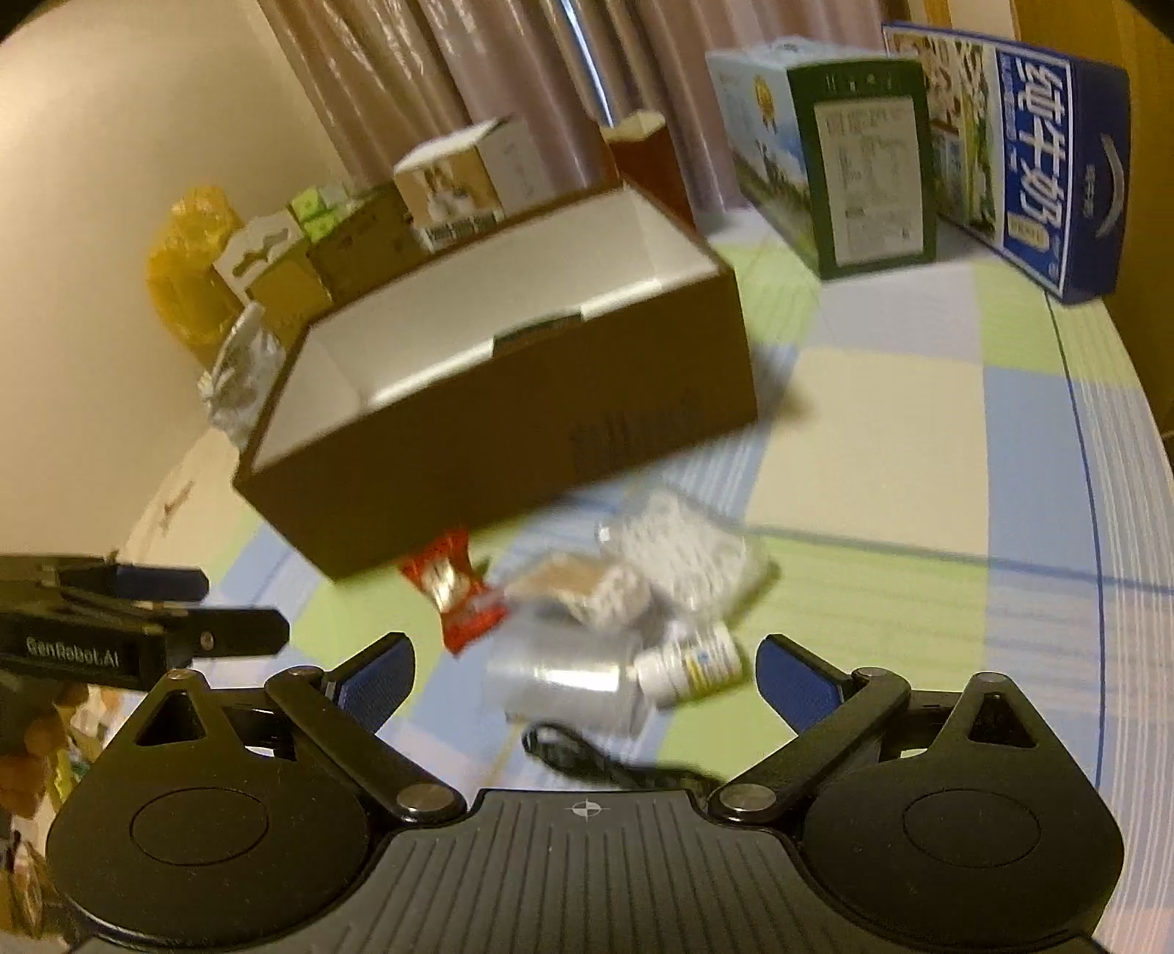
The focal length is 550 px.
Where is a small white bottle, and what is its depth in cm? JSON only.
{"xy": [679, 671], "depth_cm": 24.5}
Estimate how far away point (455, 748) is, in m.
0.28
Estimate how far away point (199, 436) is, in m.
1.50
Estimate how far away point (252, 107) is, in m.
1.26
